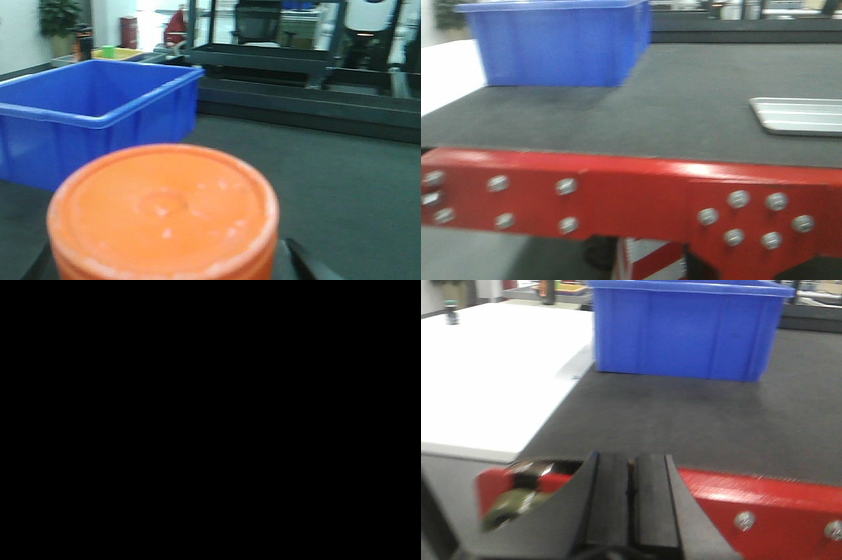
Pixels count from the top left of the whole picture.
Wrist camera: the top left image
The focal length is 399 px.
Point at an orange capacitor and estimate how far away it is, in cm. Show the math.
Position in the image: (164, 244)
Edge pixels: (53, 254), (273, 254)
Size in pixels = 273 - 53 = 220 px
True size ~ 4.4 cm
Distance from the camera = focal length * true size / size in pixels = 399 * 4.4 / 220 = 8.0 cm
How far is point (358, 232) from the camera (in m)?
0.66
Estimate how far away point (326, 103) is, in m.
1.04
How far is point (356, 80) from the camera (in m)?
1.87
